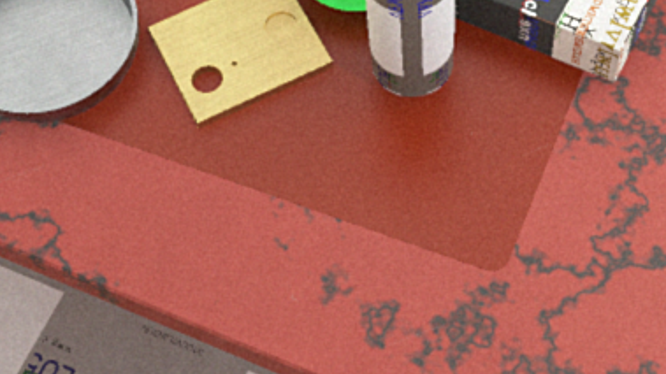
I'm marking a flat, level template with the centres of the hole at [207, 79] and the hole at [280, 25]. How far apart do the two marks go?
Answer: 0.062 m
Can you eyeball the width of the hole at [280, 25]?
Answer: 0.022 m
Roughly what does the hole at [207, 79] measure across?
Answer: 0.021 m
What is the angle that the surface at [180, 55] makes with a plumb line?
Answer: 90 deg
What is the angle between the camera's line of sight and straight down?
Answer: 27 deg
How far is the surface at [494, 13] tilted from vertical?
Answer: 0 deg
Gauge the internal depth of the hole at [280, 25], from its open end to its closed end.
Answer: 0.003 m
